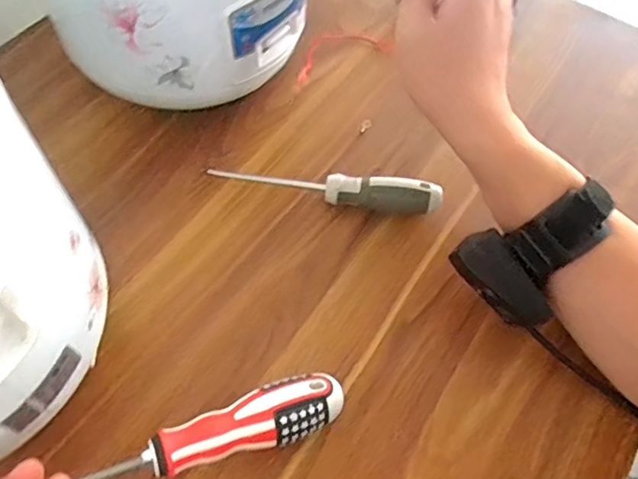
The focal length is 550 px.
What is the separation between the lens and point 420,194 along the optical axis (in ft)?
1.353

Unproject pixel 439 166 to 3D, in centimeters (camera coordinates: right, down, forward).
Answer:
(9.4, -5.7, 43.1)

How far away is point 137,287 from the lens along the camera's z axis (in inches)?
15.27

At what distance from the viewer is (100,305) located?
33.3 cm

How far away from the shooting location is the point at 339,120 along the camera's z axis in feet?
1.552

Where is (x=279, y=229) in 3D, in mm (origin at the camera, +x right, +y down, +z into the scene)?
(-30, -8, 416)

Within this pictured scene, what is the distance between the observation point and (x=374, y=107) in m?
0.489

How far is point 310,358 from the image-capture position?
1.205 ft

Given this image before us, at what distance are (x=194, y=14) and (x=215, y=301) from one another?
19.6 centimetres

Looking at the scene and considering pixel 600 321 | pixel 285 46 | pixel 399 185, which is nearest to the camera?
pixel 600 321

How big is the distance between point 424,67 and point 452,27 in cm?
2.8

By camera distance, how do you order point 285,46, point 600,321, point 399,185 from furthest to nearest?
point 285,46 > point 399,185 > point 600,321

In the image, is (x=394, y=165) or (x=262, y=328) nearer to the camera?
(x=262, y=328)

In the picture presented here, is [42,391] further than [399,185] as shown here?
No

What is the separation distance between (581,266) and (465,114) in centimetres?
11.9

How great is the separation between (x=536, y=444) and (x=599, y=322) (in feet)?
0.285

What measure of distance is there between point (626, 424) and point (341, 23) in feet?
1.380

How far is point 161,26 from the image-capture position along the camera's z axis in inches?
14.75

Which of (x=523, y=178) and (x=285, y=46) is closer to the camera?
(x=523, y=178)

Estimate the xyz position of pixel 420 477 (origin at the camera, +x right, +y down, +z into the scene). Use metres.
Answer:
(0.062, 0.146, 0.336)

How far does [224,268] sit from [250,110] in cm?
15.6

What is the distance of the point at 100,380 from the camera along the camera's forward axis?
0.354 metres

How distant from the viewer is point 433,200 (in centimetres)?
41.3
